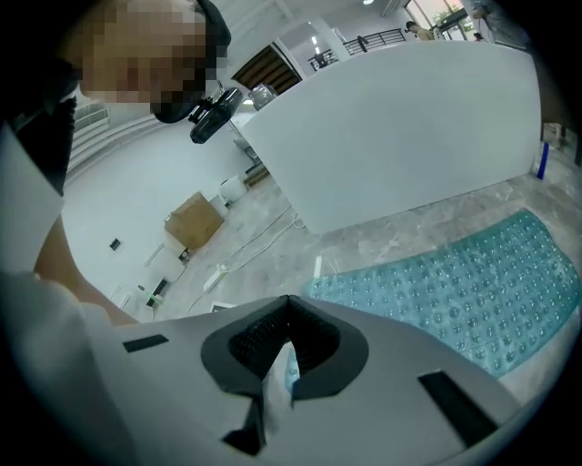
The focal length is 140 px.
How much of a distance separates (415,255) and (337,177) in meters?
0.375

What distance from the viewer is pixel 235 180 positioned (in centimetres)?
286.0

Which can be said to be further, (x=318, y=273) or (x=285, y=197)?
(x=285, y=197)

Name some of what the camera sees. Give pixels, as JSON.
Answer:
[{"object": "bath mat", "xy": [472, 291]}]

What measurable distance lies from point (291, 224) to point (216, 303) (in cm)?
67.7

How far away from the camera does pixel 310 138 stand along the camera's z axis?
15.42 inches

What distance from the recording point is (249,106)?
176.00 inches

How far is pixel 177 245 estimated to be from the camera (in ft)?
6.726

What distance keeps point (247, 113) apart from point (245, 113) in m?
0.117

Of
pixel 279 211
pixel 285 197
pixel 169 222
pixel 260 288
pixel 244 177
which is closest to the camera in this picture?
pixel 260 288

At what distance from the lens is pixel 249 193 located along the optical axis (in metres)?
2.745

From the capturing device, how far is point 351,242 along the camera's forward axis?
54.1 cm

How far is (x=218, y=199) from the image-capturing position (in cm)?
234.5

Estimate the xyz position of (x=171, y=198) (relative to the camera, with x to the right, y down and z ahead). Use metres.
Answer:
(-2.297, -0.581, 2.078)

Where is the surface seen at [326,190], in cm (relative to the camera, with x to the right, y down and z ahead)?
(13.1, -15.1, 51.3)

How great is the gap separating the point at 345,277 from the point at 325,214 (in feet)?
0.914

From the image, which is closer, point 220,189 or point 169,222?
point 169,222

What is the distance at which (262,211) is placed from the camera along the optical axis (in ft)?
4.631
